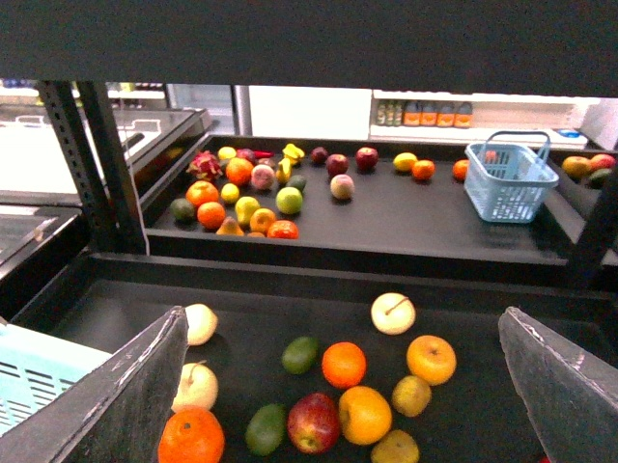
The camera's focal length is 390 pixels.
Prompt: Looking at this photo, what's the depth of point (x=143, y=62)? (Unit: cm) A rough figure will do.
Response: Close to 27 centimetres.

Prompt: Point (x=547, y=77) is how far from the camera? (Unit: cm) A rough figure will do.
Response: 25 centimetres.

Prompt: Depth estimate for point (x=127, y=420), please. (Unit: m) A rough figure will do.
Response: It's about 0.07 metres away.

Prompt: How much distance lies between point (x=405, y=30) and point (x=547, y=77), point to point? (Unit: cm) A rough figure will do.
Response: Roughly 10 centimetres.

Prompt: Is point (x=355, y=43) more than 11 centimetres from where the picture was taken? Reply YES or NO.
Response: YES

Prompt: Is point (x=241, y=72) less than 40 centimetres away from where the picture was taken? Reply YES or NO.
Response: YES

